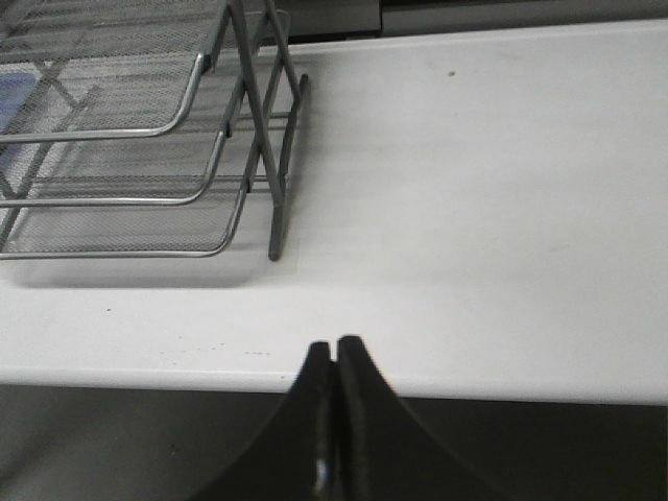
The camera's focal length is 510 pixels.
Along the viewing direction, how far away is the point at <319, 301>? 17.1 inches
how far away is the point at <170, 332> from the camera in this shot 17.1 inches
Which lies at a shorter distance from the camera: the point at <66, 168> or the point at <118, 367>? The point at <118, 367>
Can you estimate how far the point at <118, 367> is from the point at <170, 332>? 1.9 inches
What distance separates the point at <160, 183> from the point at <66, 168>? 4.6 inches
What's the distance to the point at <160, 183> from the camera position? 21.0 inches
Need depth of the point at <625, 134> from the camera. 20.1 inches
